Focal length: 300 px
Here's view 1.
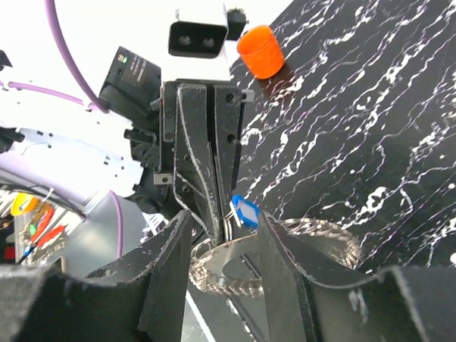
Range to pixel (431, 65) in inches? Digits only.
20.1
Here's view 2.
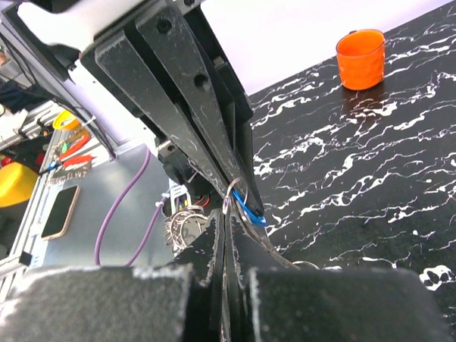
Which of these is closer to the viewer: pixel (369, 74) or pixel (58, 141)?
pixel (369, 74)
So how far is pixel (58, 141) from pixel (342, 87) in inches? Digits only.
36.2
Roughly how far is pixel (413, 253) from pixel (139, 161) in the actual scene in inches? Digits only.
24.2
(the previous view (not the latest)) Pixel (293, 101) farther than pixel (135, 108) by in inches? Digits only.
12.8
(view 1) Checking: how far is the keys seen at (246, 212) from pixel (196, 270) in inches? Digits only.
2.2
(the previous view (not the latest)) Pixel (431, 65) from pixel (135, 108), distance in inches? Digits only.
19.8
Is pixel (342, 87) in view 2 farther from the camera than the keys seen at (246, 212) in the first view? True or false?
True
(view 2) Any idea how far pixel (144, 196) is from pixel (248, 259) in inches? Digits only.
24.1
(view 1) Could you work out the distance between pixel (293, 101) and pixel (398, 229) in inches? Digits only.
13.2
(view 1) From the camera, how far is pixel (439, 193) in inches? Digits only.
16.3
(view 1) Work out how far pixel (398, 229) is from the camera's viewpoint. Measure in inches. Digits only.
16.5
